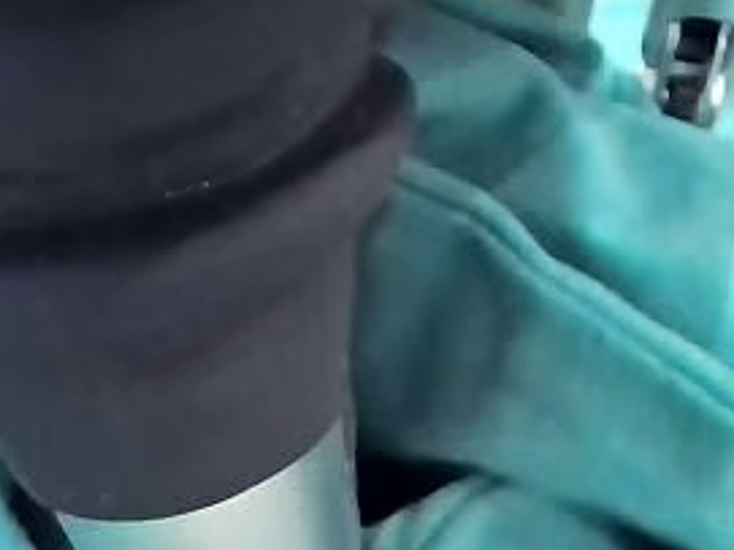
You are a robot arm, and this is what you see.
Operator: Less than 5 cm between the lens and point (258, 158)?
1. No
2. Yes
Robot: 1
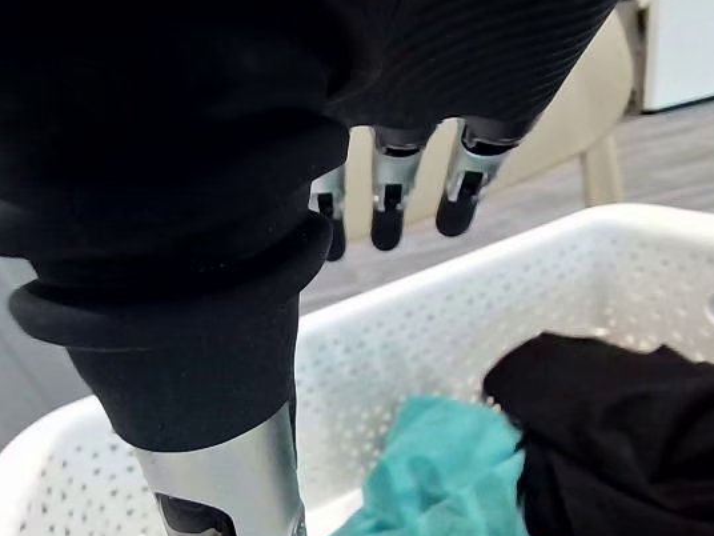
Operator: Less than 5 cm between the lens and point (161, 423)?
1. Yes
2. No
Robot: 2
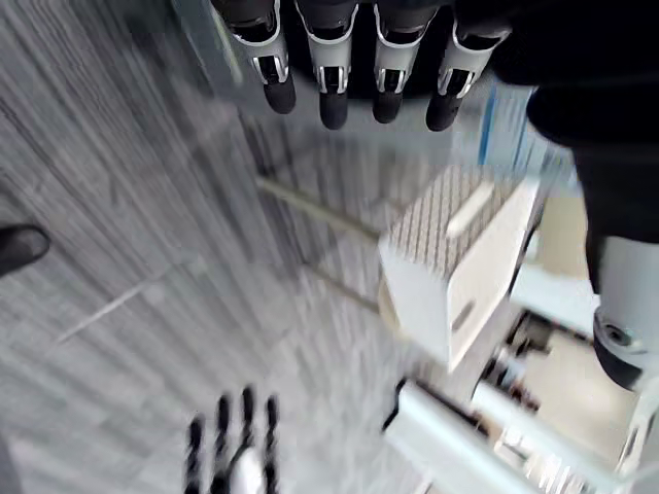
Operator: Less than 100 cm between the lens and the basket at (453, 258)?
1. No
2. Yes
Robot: 2
